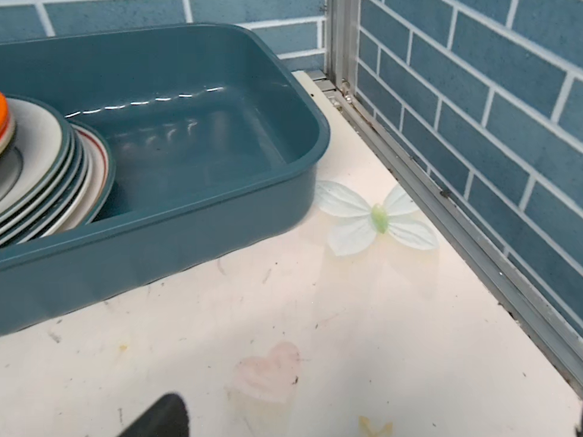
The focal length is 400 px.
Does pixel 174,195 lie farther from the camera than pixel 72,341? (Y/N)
Y.
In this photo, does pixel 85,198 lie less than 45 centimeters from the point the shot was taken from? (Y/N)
Y.
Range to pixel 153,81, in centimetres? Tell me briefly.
Close to 42.9 centimeters.
